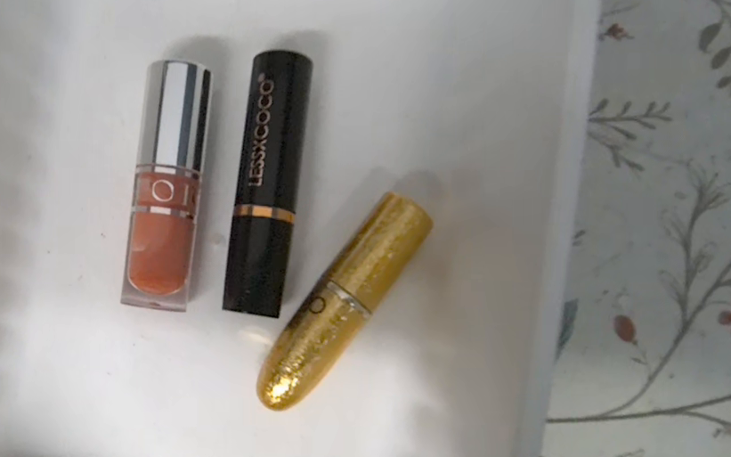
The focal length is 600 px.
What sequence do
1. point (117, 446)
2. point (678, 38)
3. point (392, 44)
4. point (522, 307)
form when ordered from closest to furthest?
point (522, 307), point (117, 446), point (392, 44), point (678, 38)

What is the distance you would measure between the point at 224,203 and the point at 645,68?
0.470 feet

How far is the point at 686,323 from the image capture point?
23.3 cm

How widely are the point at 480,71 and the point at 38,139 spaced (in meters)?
0.148

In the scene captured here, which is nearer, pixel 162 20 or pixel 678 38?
pixel 162 20

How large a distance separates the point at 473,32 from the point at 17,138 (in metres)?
0.154

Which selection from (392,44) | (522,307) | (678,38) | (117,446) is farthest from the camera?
(678,38)

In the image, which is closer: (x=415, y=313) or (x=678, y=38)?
(x=415, y=313)

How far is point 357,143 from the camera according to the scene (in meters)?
0.217

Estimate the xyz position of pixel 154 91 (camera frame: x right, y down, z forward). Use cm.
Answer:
(-6.9, -4.3, 19.1)

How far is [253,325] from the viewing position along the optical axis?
205 mm

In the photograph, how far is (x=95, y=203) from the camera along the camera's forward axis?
20.0 cm

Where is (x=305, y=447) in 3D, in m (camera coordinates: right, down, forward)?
(-0.021, 0.070, 0.204)

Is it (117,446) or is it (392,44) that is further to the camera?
(392,44)

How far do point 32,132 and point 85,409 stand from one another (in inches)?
3.70

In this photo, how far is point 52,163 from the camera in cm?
19.7

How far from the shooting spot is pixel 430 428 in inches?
7.94

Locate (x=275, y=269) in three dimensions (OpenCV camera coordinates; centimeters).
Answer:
(-3.0, 1.2, 19.4)

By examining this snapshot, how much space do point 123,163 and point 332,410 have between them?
4.29 inches

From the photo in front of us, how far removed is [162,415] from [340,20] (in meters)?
0.142

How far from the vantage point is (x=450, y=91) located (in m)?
0.220

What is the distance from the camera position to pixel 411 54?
22.2cm

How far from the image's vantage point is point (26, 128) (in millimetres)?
187
